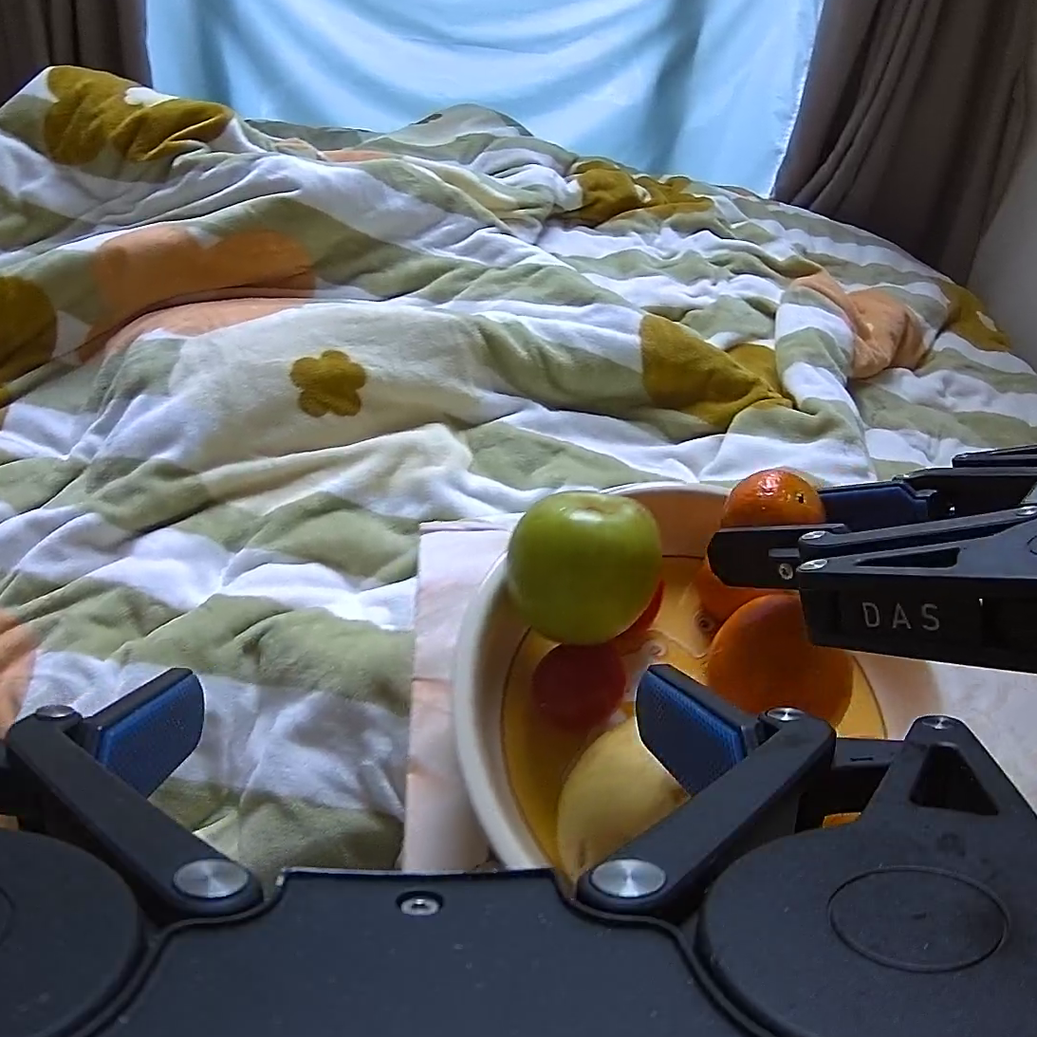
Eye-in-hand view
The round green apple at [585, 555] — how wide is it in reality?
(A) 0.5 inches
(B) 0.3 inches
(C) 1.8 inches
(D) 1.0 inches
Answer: C
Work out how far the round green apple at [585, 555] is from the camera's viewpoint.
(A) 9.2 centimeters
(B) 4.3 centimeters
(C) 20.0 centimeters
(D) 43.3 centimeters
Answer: C
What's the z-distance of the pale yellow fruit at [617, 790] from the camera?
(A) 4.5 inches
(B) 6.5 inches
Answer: B
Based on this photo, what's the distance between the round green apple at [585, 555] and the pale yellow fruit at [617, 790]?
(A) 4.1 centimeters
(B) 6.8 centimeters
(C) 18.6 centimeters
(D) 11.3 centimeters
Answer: B
